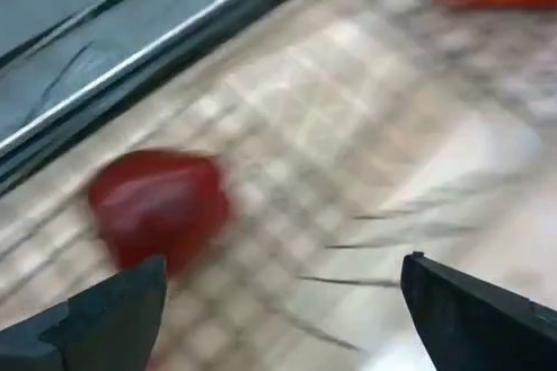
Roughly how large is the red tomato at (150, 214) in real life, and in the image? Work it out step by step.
Actual span ≈ 7.1 cm
Edge pixels: (98, 231), (223, 191)
Apparent span = √((223 − 98)² + (231 − 191)²) = 131 px
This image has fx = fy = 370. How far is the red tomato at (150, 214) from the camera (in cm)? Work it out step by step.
Distance from the camera = focal length × actual span ÷ apparent span = 370 × 7.1 ÷ 131 = 20.1 cm
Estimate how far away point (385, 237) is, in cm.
25.1
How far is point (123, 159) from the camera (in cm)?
20.5
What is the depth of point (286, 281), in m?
0.243
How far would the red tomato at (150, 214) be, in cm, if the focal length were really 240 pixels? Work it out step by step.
Distance from the camera = focal length × actual span ÷ apparent span = 240 × 7.1 ÷ 131 = 13.0 cm
